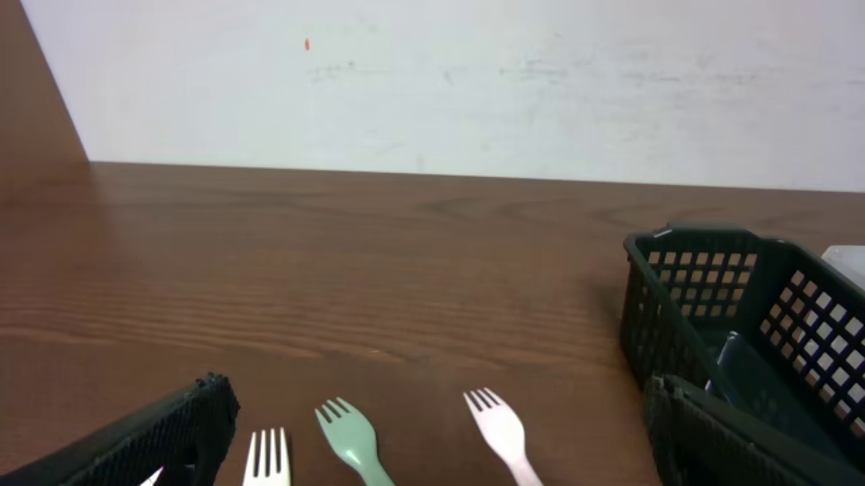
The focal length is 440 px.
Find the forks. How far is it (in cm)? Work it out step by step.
Location: (349, 439)
Endpoints: (337, 456), (375, 435)
Apparent span = sqrt((375 - 337)**2 + (456 - 435)**2) = 43 px
True span ~ 2.4 cm
Distance from the camera = focal length * true span / apparent span = 440 * 2.4 / 43 = 24.6 cm
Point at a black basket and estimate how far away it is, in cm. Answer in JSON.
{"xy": [715, 304], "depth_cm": 33.6}
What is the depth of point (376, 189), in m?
0.574
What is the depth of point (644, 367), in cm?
29.6
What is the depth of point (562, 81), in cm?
54.1
